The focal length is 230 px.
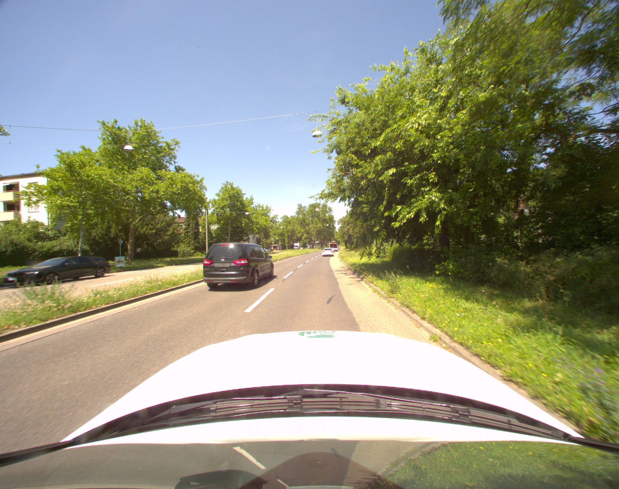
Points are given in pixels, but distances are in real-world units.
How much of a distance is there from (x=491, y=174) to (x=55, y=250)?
139 feet

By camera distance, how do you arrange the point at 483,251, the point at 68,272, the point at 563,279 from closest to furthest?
1. the point at 563,279
2. the point at 483,251
3. the point at 68,272

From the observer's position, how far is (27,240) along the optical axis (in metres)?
26.6

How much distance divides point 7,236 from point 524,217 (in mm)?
43812

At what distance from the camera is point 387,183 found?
7.60 metres

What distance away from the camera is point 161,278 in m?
8.27

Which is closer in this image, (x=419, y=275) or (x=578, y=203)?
(x=578, y=203)

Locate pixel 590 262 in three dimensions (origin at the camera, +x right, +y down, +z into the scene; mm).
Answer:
(5663, 390, 4732)

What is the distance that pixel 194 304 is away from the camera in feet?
21.2

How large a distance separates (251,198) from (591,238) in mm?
53600

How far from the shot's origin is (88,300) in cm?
547

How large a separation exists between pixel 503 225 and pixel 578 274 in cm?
708

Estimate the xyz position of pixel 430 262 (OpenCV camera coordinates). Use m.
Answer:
(5.05, 0.84, 10.03)

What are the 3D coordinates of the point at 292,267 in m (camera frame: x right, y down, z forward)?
(-1.70, 1.89, 18.18)

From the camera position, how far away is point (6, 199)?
32465 millimetres

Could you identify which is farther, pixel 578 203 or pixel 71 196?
pixel 71 196

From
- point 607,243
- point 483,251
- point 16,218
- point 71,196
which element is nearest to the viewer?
point 607,243

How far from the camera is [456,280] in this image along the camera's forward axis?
8.02 metres

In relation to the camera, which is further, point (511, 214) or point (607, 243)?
point (511, 214)

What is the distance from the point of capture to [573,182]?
697cm

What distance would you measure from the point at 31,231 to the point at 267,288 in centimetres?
3646

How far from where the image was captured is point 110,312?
554cm

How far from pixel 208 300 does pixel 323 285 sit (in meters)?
4.32
